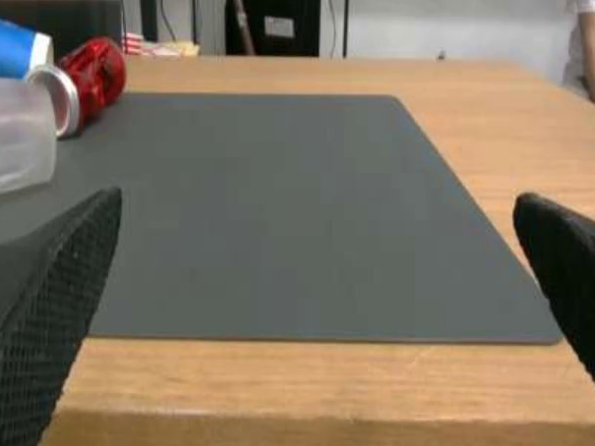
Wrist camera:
So how far away from us is the spot at (280,224) in this picture in cm?
Answer: 28.3
How much distance separates the camera from the spot at (208,263) in cm?
Answer: 24.6
How far is the spot at (192,382) away from the spot at (425,11) in cm?
Answer: 279.9
From this vantage point, how far off is the spot at (192,382) in cm?
Answer: 18.2
Report the depth value at the spot at (573,443). Measure in cm.
Answer: 17.1
the spot at (425,11) vs the spot at (289,434), which is further away
Answer: spot at (425,11)
